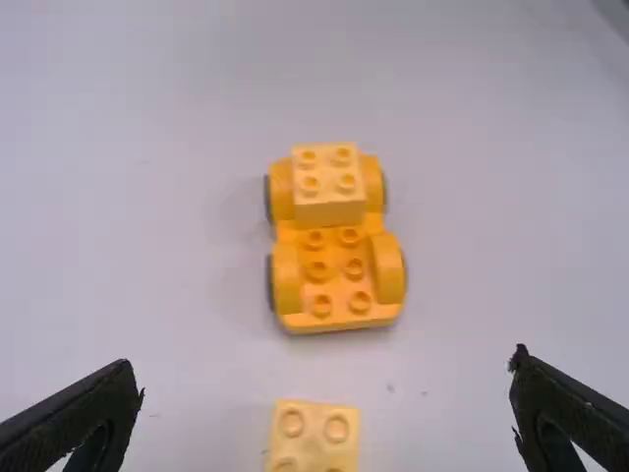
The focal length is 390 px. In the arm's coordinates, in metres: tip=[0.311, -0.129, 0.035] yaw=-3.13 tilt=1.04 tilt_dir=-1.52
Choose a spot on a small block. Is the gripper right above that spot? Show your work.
Small block: pixel (314, 438)
Where the gripper would land: (335, 412)
Offset right in the image ≈ -0.007 m
Offset up in the image ≈ -0.008 m
Image right, in the arm's axes = (cos(yaw), sin(yaw)) = (cos(-3.13), sin(-3.13)) = (-1.000, -0.012)
Image up, in the arm's axes = (-sin(yaw), cos(yaw)) = (0.012, -1.000)
Move = offset right × image right + offset up × image up = -0.007 × (-1.000, -0.012) + (-0.008) × (0.012, -1.000) = (0.007, 0.008) m
Target = tip + move = (0.311, -0.129) + (0.007, 0.008) = (0.318, -0.121) m
Distance to move = √(0.007² + 0.008²) = 0.011 m
Lined up (within 0.02 m)? 0.011 < 0.02, so yes
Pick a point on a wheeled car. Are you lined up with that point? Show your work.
Wheeled car: pixel (334, 237)
Where the gripper would land: (335, 412)
Offset right in the image ≈ 0.001 m
Offset up in the image ≈ 0.075 m
Image right, in the arm's axes = (cos(yaw), sin(yaw)) = (cos(-3.13), sin(-3.13)) = (-1.000, -0.012)
Image up, in the arm's axes = (-sin(yaw), cos(yaw)) = (0.012, -1.000)
Move = offset right × image right + offset up × image up = 0.001 × (-1.000, -0.012) + 0.075 × (0.012, -1.000) = (0.000, -0.075) m
Target = tip + move = (0.311, -0.129) + (0.000, -0.075) = (0.311, -0.204) m
Distance to move = √(0.000² + (-0.075)²) = 0.075 m
Lined up (within 0.02 m)? 0.075 ≥ 0.02, so no
